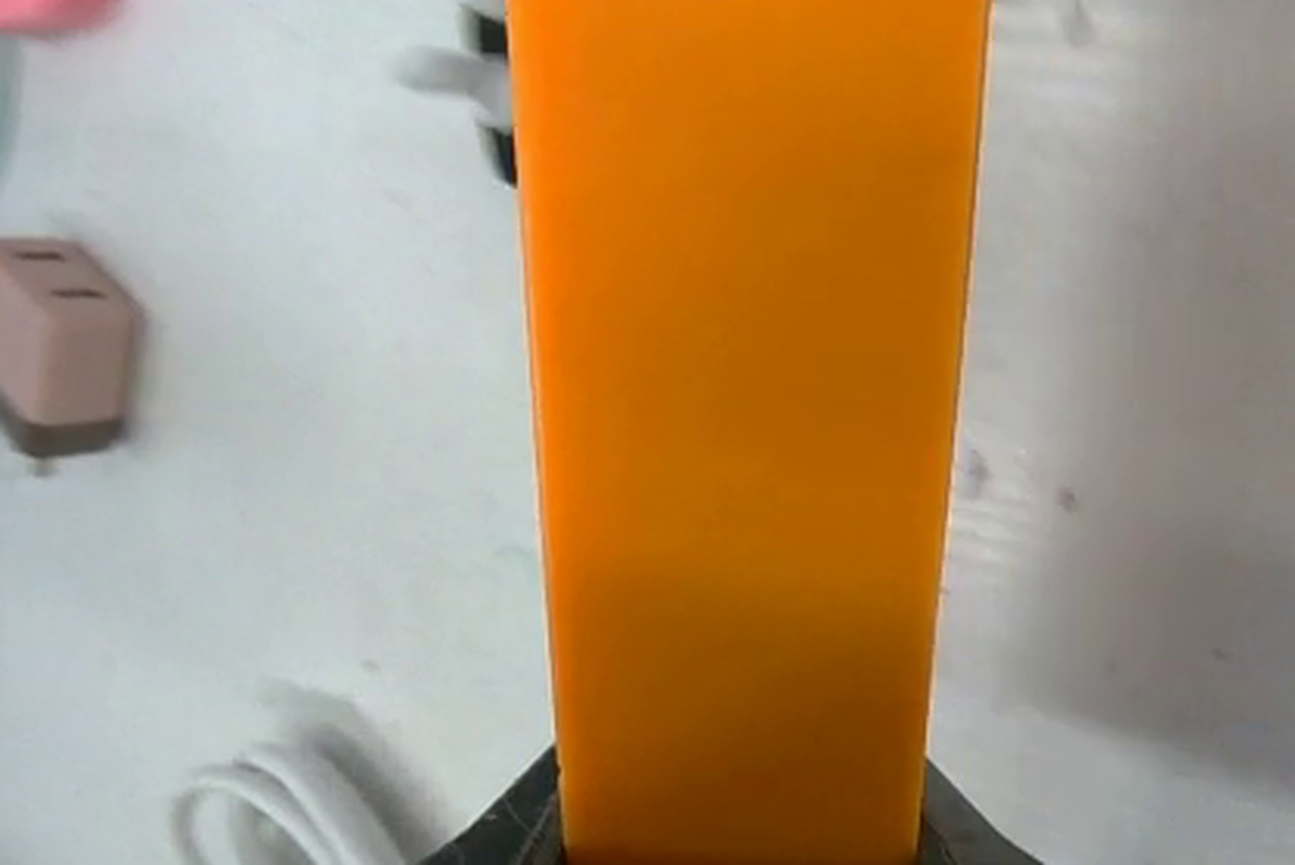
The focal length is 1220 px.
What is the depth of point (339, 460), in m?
0.283
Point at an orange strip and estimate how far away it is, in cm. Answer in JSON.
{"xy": [751, 32], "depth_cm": 8.0}
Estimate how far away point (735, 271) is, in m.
0.087
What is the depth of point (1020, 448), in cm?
18.6
